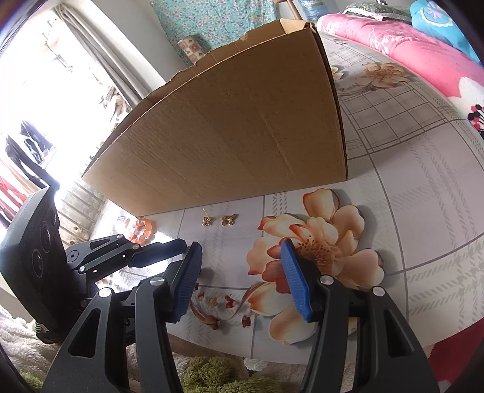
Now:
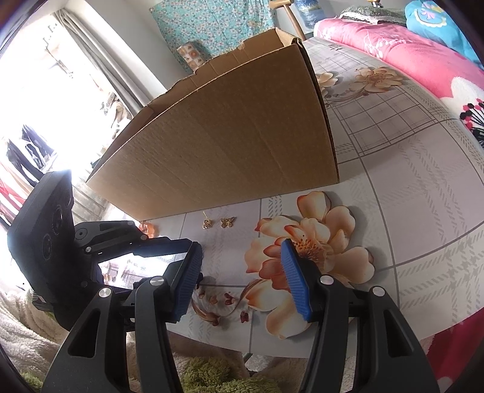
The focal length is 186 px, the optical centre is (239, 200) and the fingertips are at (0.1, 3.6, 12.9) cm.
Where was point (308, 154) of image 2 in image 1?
[316, 151]
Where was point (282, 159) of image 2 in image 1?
[288, 155]
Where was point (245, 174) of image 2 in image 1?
[248, 170]
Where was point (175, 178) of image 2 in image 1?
[172, 174]
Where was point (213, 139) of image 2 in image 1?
[213, 133]
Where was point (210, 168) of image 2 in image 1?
[210, 164]
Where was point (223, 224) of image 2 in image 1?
[224, 222]
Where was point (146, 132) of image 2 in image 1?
[142, 123]
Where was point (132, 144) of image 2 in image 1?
[127, 137]
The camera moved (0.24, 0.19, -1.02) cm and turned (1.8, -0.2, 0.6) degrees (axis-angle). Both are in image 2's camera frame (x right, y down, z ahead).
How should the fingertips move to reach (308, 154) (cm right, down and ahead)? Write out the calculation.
In image 1: (316, 151)
Lens distortion: small
Corrected for the turn = (316, 151) rotated by (-1.8, 0.2, -0.6) degrees = (316, 156)
Parallax in x = 316 - 308 = 8 px, too small to triangulate
Estimated depth ≈ 11.8 cm
Right of the camera ≈ 4.6 cm
Down from the camera ≈ -3.1 cm
Offset = (right, down, depth) - fingertips = (4.6, -3.1, 11.8) - (0.1, 3.6, 12.9) = (4.5, -6.7, -1.1) cm
Between the fingers? no
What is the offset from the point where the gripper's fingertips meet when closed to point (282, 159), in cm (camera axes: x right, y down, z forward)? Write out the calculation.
In image 1: (288, 155)
Lens distortion: small
Corrected for the turn = (288, 155) rotated by (-1.8, 0.2, -0.6) degrees = (288, 161)
Parallax in x = 288 - 282 = 6 px, too small to triangulate
Estimated depth ≈ 12.6 cm
Right of the camera = (x - centre x) * depth / focal length = (282 - 239) * 12.6 / 186 = 2.9 cm
Down from the camera = (y - centre y) * depth / focal length = (159 - 200) * 12.6 / 186 = -2.8 cm
Offset = (right, down, depth) - fingertips = (2.9, -2.8, 12.6) - (0.1, 3.6, 12.9) = (2.8, -6.4, -0.3) cm
Between the fingers? no
